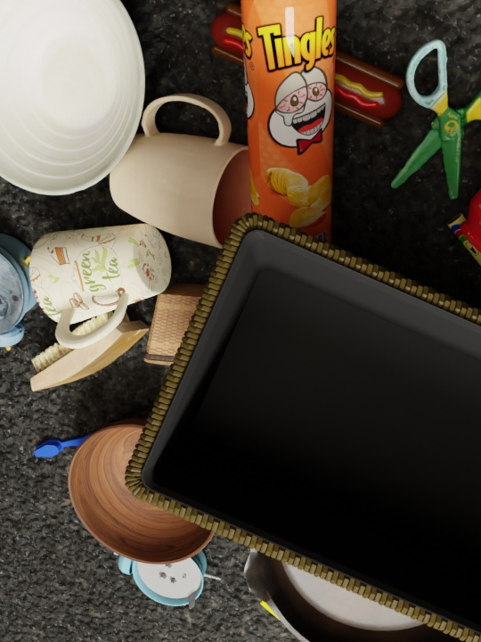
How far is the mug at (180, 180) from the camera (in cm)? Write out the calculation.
Opposite edges: (130, 145), (251, 209)
Physical size across the view ≈ 10.8 cm
Size in pixels = √((251 − 130)² + (209 − 145)²) = 137 px
Focal length ≈ 820 px
Depth = focal length × physical size / size in pixels = 820 × 10.8 / 137 = 64.6 cm
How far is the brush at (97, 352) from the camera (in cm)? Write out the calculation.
Opposite edges: (33, 390), (146, 324)
Physical size across the view ≈ 12.1 cm
Size in pixels = √((146 − 33)² + (390 − 324)²) = 131 px
Depth = focal length × physical size / size in pixels = 820 × 12.1 / 131 = 75.7 cm
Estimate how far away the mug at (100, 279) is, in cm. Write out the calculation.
Opposite edges: (29, 279), (170, 279)
Physical size across the view ≈ 11.8 cm
Size in pixels = 170 − 29 = 141 px
Depth = focal length × physical size / size in pixels = 820 × 11.8 / 141 = 68.6 cm
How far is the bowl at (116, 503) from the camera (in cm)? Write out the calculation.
Opposite edges: (90, 434), (172, 562)
Physical size across the view ≈ 14.4 cm
Size in pixels = √((172 − 90)² + (562 − 434)²) = 152 px
Depth = focal length × physical size / size in pixels = 820 × 14.4 / 152 = 77.7 cm
